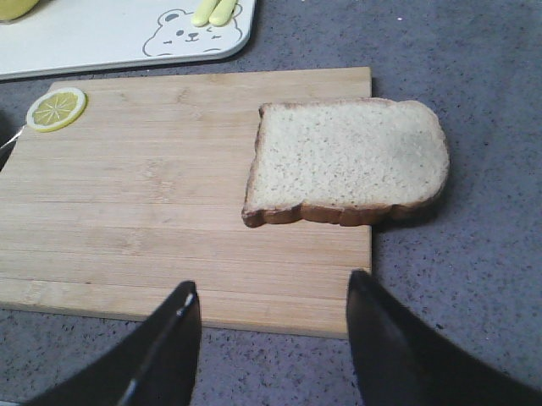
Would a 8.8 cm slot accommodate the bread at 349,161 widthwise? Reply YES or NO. NO.
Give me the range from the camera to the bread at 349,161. 290 mm.
